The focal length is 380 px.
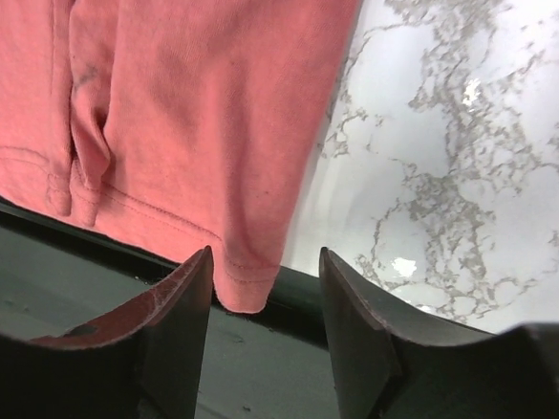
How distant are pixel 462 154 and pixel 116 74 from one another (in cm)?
13.7

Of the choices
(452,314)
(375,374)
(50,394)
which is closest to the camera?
(50,394)

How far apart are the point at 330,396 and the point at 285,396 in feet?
0.08

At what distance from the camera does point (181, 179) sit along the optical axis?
173 millimetres

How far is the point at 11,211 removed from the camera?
22.9cm

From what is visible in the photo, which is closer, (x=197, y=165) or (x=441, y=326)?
(x=441, y=326)

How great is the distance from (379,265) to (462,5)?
98 millimetres

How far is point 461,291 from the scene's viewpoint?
0.15 m

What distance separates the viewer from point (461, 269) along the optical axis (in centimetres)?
14.8

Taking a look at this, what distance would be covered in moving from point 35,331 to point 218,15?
9.80 inches

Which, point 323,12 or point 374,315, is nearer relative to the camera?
point 374,315

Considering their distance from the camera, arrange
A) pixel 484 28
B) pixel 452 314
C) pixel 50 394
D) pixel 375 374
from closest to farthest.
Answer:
1. pixel 50 394
2. pixel 375 374
3. pixel 484 28
4. pixel 452 314

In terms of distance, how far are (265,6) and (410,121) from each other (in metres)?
0.07

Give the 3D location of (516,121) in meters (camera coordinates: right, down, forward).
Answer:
(0.078, -0.029, 0.124)

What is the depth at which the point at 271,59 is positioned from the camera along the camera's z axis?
0.13m

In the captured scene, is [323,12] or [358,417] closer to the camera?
[358,417]

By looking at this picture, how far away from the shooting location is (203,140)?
0.516ft

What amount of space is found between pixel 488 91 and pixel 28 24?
0.638 ft

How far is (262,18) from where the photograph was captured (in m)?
0.13

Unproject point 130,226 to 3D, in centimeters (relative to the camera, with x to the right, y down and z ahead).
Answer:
(-7.7, 0.9, 19.0)

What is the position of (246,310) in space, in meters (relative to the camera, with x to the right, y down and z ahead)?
(-0.015, 0.046, 0.169)

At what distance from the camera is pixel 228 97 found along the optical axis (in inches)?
5.58

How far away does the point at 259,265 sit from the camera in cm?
16.3
